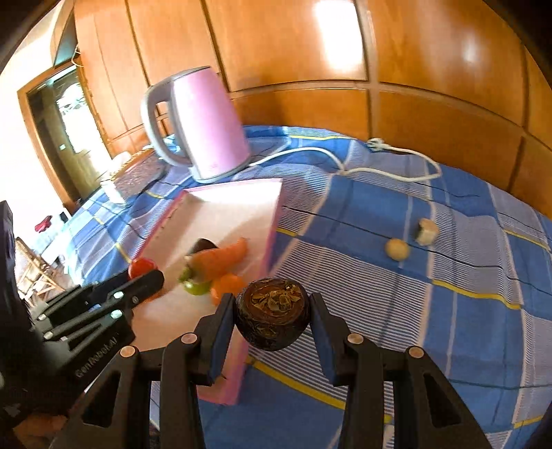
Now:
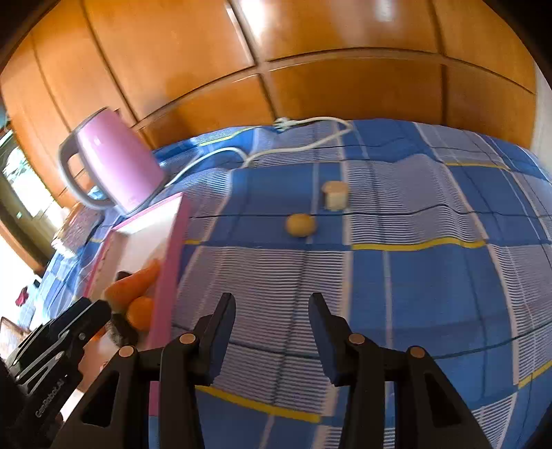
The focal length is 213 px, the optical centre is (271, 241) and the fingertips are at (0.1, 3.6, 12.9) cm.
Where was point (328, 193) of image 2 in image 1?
[423, 229]
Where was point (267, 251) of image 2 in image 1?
[364, 264]
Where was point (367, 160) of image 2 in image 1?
[449, 207]
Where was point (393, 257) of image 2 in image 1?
[459, 299]
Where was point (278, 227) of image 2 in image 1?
[375, 244]
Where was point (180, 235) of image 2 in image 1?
[277, 221]
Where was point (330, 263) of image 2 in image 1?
[416, 290]
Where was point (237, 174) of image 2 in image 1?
[337, 180]
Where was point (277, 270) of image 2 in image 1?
[372, 284]
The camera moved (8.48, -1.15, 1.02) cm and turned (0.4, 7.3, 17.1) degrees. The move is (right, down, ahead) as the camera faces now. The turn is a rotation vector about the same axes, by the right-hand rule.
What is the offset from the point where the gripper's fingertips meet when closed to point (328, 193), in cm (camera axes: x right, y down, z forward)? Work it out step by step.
In image 1: (423, 229)
Lens distortion: too large to triangulate
Depth ≈ 22.6 cm
Right of the camera ≈ 6.4 cm
Down from the camera ≈ -5.3 cm
Offset = (right, down, depth) - fingertips = (6.4, -5.3, 22.6) - (0.1, 3.6, 12.9) = (6.3, -8.9, 9.7) cm
Between the fingers? no
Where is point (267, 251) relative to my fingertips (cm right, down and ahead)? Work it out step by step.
In image 1: (364, 264)
Lens distortion: too large to triangulate
Depth ≈ 22.7 cm
Right of the camera = (x - centre x) · depth / focal length = (267 - 271) · 22.7 / 213 = -0.4 cm
Down from the camera = (y - centre y) · depth / focal length = (251 - 241) · 22.7 / 213 = 1.1 cm
Offset = (right, down, depth) - fingertips = (-0.4, 1.1, 22.7) - (0.1, 3.6, 12.9) = (-0.5, -2.5, 9.8) cm
Between the fingers? no
